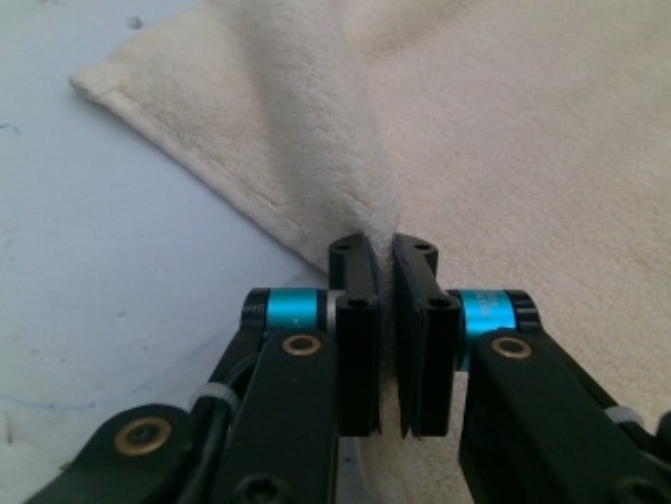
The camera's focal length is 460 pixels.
Operator: Tell me the distance between the camera and the towel seen at [569, 158].
Robot: Somewhere near 149 millimeters.
Operator: checking depth order, the spot at pixel [36, 257] or the spot at pixel [84, 133] nearer the camera?
Robot: It looks like the spot at pixel [36, 257] is nearer.
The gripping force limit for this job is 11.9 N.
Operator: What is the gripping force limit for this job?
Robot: 11.9 N
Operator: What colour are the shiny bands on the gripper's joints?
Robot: Bright blue
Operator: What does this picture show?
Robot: A black robotic gripper with its jaws around a fold of soft cloth lying on a pale surface.
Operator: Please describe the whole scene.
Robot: A two-jawed gripper reaches in from the bottom of the view, with a raised fold of cream fabric between its jaws. The fabric spreads across the top and right, with one corner pointing to the left. Beneath it is a pale, bluish-white surface with a few small marks.
Operator: Estimate the true distance between the spot at pixel [84, 133] and the spot at pixel [294, 255].
Robot: roughly 80 millimeters
